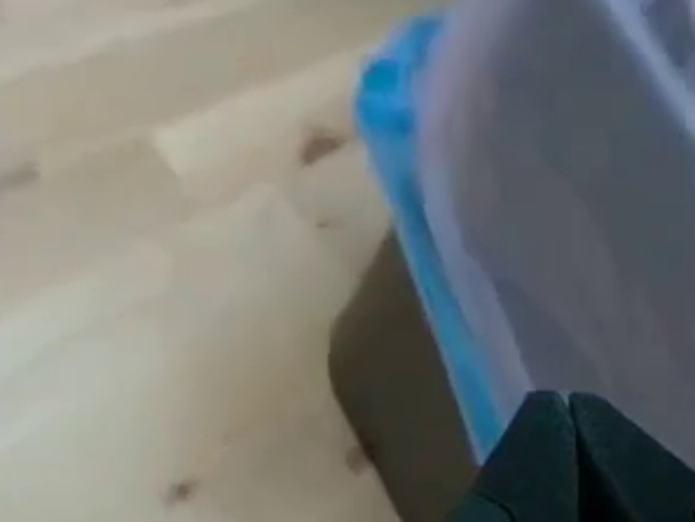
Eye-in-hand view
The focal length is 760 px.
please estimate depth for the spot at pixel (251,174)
0.372 m.
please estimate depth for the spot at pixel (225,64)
0.391 m.
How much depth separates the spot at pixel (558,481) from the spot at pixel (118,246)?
0.266 m.
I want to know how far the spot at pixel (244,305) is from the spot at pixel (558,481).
0.282 m.
